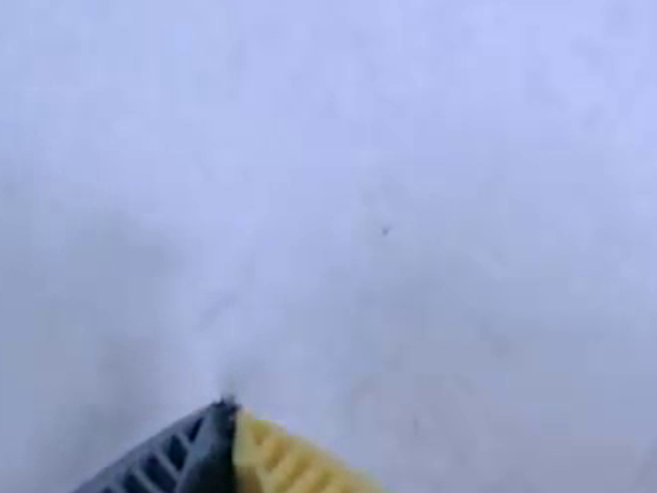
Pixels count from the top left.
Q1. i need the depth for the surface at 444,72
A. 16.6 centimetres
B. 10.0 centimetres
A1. A

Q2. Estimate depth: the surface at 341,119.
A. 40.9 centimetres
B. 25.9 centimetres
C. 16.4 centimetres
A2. C

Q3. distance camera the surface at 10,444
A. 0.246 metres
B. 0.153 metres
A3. B

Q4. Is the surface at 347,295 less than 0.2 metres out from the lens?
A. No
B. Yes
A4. B

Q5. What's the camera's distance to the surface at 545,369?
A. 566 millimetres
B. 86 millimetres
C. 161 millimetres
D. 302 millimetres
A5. C

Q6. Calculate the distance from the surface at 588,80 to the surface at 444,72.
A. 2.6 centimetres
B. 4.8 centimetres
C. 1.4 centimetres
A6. A

